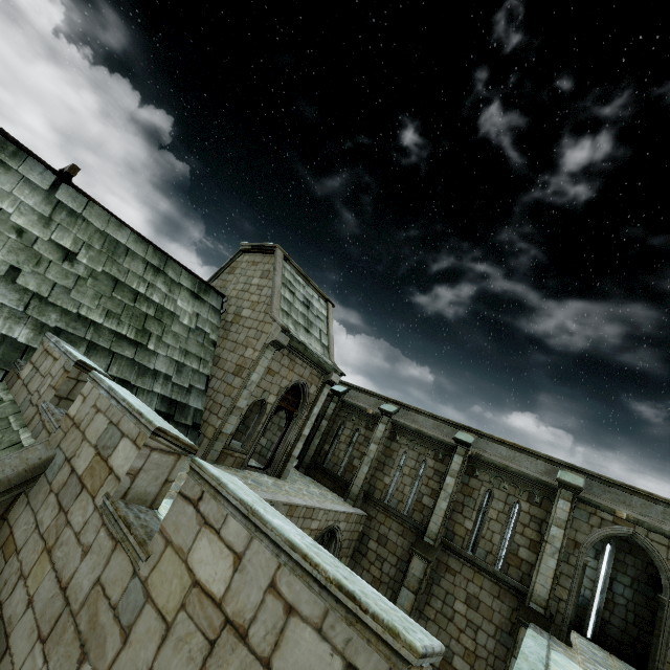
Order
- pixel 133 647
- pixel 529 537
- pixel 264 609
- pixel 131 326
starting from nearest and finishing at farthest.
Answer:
pixel 264 609 → pixel 133 647 → pixel 131 326 → pixel 529 537

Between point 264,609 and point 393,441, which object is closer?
point 264,609

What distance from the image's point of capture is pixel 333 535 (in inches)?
526

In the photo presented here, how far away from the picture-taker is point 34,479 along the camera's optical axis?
14.8 ft

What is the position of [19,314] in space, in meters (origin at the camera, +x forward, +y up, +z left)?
(7.74, 0.47, 7.29)

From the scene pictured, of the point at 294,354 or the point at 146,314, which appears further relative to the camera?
the point at 294,354

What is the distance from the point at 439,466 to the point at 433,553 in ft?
10.6

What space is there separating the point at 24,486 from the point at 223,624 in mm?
3941

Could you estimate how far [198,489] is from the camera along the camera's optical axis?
3051 millimetres

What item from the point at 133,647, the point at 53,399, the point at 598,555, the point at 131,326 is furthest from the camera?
the point at 598,555

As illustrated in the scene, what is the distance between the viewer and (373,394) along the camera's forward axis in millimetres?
17406

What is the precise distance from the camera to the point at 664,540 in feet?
33.3

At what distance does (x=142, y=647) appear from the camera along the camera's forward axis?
2.58 m

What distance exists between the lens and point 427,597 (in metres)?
12.5

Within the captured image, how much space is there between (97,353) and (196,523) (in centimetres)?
813

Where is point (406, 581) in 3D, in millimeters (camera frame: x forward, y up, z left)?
(12484, -9188, -2672)

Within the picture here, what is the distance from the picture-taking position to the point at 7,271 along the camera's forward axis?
7.79m

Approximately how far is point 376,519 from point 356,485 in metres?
1.62

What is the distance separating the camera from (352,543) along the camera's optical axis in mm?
14367

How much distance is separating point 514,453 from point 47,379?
1474 centimetres

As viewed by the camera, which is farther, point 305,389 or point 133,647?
point 305,389

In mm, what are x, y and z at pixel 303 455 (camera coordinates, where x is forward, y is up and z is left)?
(17656, -6373, 1683)

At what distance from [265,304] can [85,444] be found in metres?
8.65
